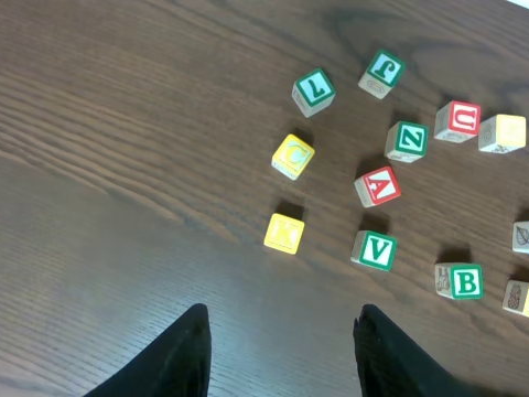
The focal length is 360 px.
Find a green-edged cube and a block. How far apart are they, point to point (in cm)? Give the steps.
Green-edged cube: at (374, 246), depth ≈ 32.5 cm
Block: at (381, 76), depth ≈ 34.4 cm
Gap in the image plane ≈ 16.1 cm
Depth gap = 34.4 - 32.5 = 1.9 cm
Total distance = √(gap in the image plane² + depth gap²) = √(16.1² + 1.9²) = 16.2 cm
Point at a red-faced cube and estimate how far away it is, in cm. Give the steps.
Position in the image: (377, 185)
Edge pixels: (358, 195), (396, 179)
Size in the image = √((396 - 358)² + (195 - 179)²) = 41 px
Real size ≈ 3.8 cm
Depth = focal length · real size / size in the image = 360 · 3.8 / 41 = 33.4 cm
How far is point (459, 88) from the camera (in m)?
0.38
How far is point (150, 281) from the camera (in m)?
0.34
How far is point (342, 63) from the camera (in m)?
0.37
